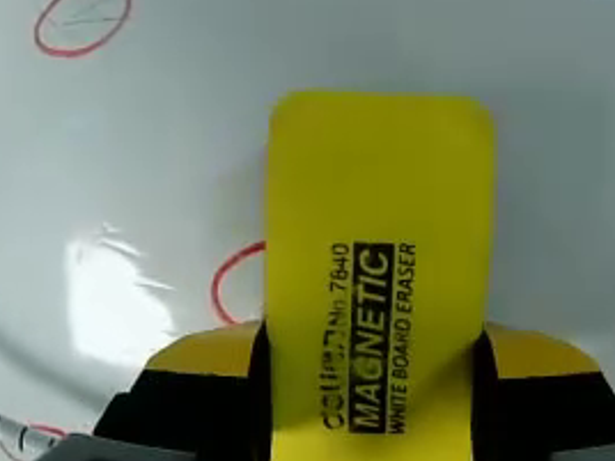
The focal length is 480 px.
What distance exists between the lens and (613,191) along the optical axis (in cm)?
11.8

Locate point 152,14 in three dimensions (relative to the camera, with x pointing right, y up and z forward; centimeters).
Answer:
(-4.8, 6.1, 12.9)

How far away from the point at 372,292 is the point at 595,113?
3.27 inches

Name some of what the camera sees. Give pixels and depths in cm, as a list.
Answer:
- eraser [375,294]: 9.7 cm

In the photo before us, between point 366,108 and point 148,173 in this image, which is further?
point 148,173

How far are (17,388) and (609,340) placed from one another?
0.195 meters

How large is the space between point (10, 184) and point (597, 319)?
0.613 ft

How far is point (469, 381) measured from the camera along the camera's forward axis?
98mm

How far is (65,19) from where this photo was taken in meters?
0.133

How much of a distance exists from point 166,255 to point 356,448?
7.2 cm

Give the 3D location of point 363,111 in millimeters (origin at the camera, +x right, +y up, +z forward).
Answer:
(11, 24, 94)

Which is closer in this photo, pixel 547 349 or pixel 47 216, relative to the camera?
pixel 547 349

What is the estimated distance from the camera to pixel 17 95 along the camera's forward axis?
0.137m

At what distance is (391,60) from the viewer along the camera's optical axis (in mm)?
122

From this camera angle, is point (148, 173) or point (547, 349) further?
point (148, 173)

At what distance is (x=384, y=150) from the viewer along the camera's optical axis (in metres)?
0.094

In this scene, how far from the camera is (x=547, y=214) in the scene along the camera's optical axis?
0.397 ft

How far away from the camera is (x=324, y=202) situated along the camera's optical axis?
0.096 m
